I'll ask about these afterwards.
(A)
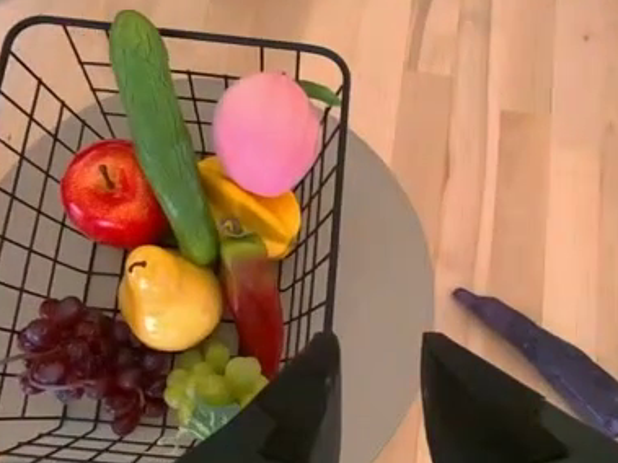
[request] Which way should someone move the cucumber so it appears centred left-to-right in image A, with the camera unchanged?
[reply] right
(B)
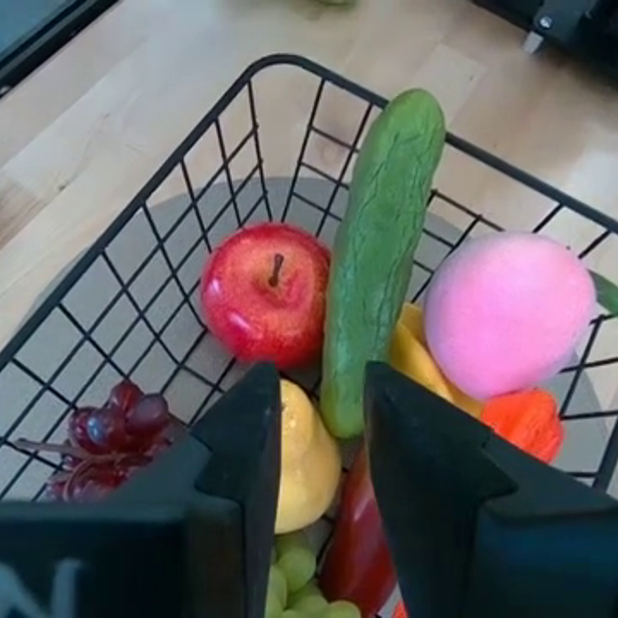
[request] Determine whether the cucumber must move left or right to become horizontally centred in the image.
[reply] left
